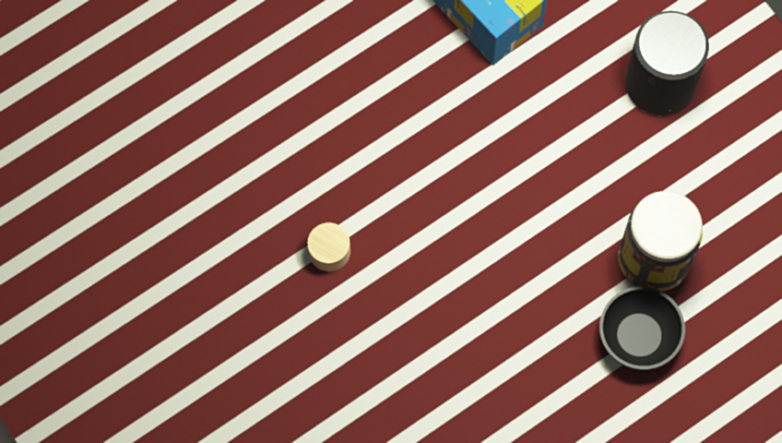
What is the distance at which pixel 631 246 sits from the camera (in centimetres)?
208.1

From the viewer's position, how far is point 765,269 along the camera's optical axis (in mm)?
2171

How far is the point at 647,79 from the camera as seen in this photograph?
2144 mm

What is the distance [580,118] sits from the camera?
2223 mm

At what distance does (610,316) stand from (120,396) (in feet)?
1.627

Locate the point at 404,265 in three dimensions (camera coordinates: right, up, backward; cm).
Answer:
(1.4, -4.5, -217.5)

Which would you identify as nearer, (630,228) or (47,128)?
(630,228)

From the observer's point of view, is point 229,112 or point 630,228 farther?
point 229,112

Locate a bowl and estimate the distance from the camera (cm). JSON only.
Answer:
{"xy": [642, 328], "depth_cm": 214.9}

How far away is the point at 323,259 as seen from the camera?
2147 mm

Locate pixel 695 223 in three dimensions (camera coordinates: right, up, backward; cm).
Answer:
(29.4, -0.2, -206.6)

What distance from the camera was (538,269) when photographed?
2.173 meters

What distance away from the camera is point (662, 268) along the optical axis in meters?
2.079

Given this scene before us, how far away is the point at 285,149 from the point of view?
2.214 m

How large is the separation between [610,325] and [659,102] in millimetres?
235

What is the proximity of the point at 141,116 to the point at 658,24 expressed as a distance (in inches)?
21.34

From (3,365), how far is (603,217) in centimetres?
62.6

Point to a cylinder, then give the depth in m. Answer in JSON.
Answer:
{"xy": [328, 246], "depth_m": 2.151}
